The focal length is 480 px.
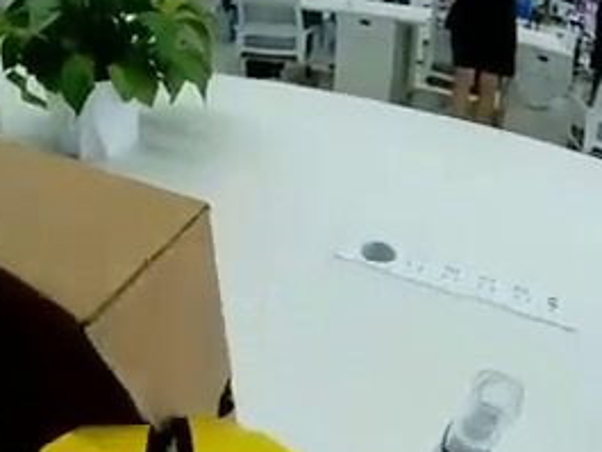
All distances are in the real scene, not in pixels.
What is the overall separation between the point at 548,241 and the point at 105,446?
63.2 centimetres

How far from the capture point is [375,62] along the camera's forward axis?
3.035 m

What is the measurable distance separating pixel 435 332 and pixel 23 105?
0.953 metres

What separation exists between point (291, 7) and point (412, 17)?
83.1cm

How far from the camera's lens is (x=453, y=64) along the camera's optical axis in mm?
2608

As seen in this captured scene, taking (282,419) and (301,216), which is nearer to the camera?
(282,419)

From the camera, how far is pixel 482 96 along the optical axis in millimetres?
2610

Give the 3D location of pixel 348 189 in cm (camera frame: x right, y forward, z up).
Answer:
(6.7, 66.8, 4.9)

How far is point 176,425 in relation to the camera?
0.103 m

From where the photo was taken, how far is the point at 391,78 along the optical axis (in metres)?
3.062

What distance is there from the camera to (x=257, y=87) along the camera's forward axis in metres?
1.088

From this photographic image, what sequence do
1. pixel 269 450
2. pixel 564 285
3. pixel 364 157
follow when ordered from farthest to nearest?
1. pixel 364 157
2. pixel 564 285
3. pixel 269 450

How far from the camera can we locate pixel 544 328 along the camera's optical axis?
1.462ft

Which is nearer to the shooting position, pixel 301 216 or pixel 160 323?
pixel 160 323

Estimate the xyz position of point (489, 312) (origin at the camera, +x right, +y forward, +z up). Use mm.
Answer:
(197, 463, -88)

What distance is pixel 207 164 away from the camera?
0.699 meters

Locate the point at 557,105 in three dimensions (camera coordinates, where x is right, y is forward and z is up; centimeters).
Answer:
(157.3, 251.2, 65.1)

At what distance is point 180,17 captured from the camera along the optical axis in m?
0.629

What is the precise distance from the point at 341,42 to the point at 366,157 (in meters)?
2.539

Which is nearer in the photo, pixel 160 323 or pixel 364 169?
pixel 160 323

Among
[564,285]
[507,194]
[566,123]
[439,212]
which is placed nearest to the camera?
[564,285]

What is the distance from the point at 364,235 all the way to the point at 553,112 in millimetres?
2529

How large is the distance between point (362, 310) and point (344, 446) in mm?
154
